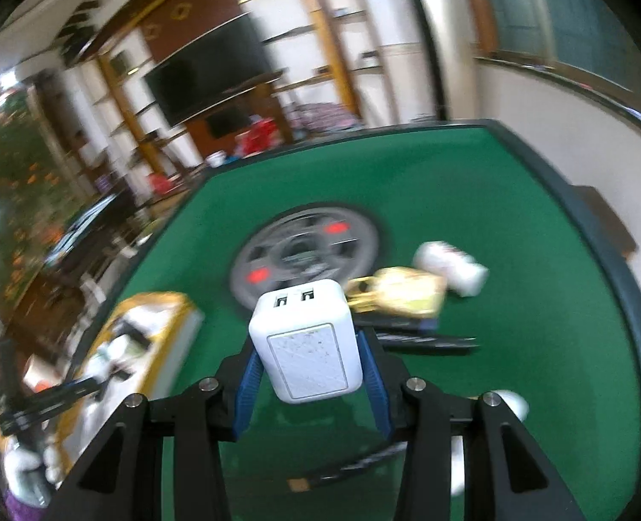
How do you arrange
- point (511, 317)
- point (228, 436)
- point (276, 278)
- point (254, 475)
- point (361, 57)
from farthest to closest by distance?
point (361, 57) → point (276, 278) → point (511, 317) → point (254, 475) → point (228, 436)

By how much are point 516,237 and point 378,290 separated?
0.193 m

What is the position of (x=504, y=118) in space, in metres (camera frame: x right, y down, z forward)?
(1.192, -0.919, 1.181)

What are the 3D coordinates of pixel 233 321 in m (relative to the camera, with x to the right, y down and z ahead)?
(-0.102, 0.071, 0.289)

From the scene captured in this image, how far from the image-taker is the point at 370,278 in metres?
0.266

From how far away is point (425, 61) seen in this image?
1.300 metres

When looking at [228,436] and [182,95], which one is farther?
[182,95]

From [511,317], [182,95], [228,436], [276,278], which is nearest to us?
[228,436]

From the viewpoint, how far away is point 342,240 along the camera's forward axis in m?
0.335

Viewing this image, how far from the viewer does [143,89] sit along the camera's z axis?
5.805 ft

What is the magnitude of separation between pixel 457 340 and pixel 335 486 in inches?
5.97

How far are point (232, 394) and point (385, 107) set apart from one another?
228.0 cm

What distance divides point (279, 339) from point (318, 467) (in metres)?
0.145

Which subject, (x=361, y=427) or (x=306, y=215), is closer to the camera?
(x=361, y=427)

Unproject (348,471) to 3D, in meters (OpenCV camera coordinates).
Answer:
(0.023, 0.156, 0.146)

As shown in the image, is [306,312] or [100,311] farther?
[100,311]

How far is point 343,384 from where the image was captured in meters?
0.097

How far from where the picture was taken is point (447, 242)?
0.280 metres

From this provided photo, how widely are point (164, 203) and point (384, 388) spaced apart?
2.789 m

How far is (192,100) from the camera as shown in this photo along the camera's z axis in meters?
1.828

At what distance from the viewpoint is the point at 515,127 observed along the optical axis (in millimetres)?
1094

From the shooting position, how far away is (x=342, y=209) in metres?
0.384

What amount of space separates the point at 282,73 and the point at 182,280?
1.502m
